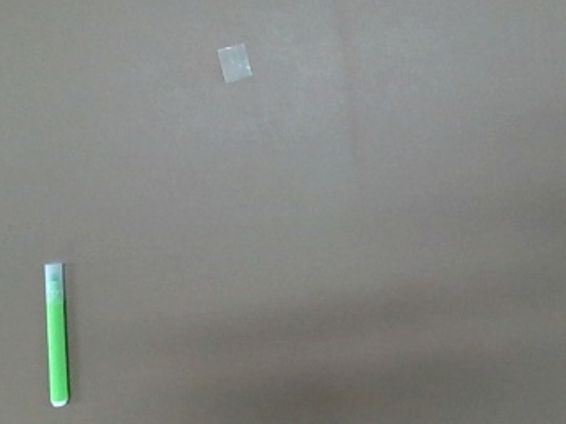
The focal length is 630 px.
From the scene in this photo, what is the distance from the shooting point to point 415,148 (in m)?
0.54

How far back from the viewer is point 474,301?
0.55 meters

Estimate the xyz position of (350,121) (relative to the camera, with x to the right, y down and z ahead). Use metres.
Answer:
(0.058, -0.078, 0.546)

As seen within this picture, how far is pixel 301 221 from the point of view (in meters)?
0.55

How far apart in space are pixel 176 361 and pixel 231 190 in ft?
0.54

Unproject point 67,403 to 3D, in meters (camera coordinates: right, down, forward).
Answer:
(-0.199, 0.178, 0.580)

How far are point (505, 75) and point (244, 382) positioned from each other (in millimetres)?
352

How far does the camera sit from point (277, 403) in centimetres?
56.6

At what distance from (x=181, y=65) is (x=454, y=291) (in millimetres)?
310

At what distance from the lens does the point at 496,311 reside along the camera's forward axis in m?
0.55

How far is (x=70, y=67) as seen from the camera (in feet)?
1.83

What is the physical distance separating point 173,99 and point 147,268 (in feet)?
0.50

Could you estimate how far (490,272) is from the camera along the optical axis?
545 millimetres

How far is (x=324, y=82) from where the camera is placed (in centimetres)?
54.5

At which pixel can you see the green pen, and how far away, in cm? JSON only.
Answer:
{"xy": [59, 337], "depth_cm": 57.2}
